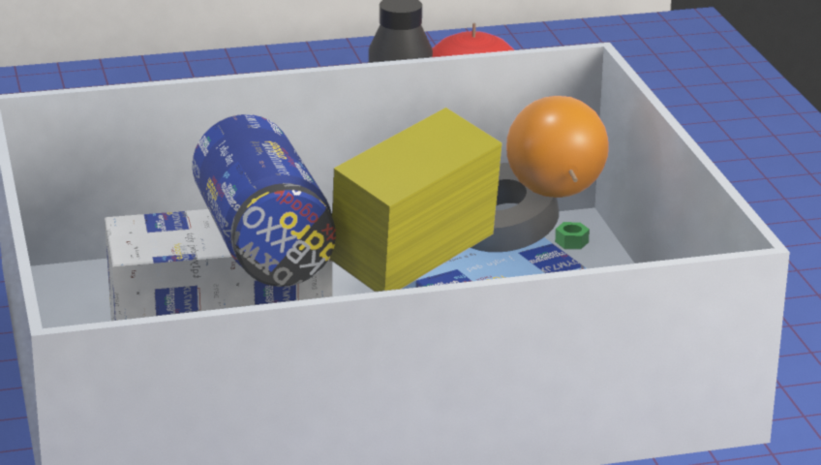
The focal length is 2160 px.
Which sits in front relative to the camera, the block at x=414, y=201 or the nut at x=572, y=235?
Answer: the block
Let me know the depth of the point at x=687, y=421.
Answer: ~1.19 m
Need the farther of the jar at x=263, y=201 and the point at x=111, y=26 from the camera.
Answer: the point at x=111, y=26
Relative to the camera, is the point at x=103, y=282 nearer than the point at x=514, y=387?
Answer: no
